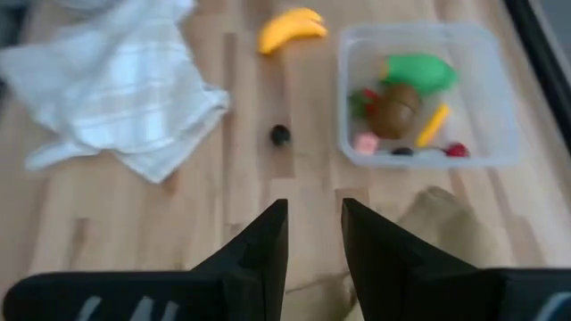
### What depth would a depth sensor at the camera report for the red berry near (458, 149)?
Approx. 32.7 centimeters.

### Is the separation between the brown kiwi near (398, 105) and the tool tip below 30 centimeters? Write 1 for yes and 0 for no.
1

### Give the lateral move that would center the gripper on the red berry near (458, 149).
17.8 centimeters to the right.

